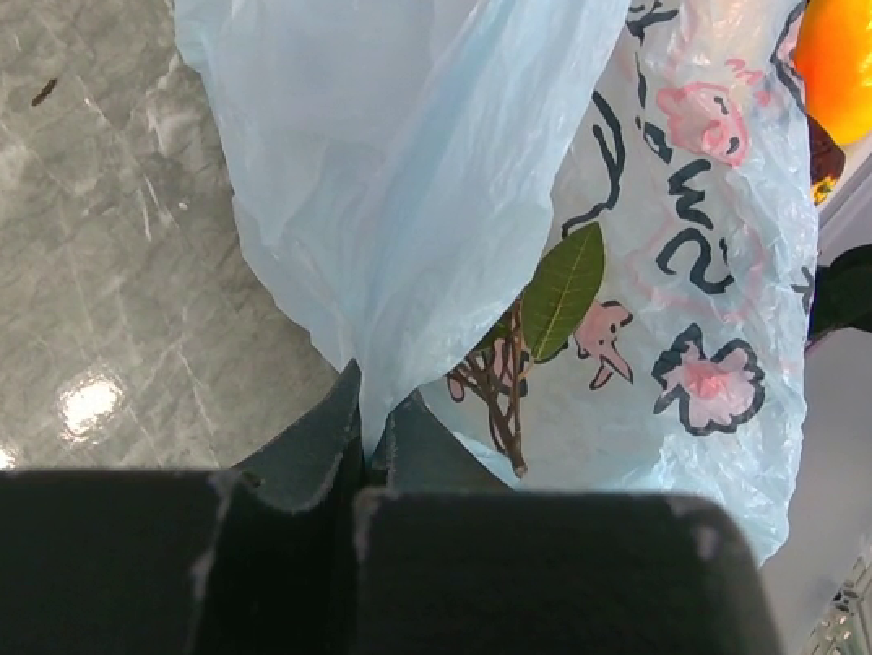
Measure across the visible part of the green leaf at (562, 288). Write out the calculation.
True span ≈ 5.6 cm
Endpoints: (528, 348), (599, 226)
Span in pixels = √((599 - 528)² + (348 - 226)²) = 141 px
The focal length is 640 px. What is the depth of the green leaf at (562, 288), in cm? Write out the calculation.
Depth = focal length × true span / span in pixels = 640 × 5.6 / 141 = 25.4 cm
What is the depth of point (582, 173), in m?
0.24
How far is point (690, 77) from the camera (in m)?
0.21
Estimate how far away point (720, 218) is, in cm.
22.1
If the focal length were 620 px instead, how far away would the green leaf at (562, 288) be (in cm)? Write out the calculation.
Depth = focal length × true span / span in pixels = 620 × 5.6 / 141 = 24.6 cm
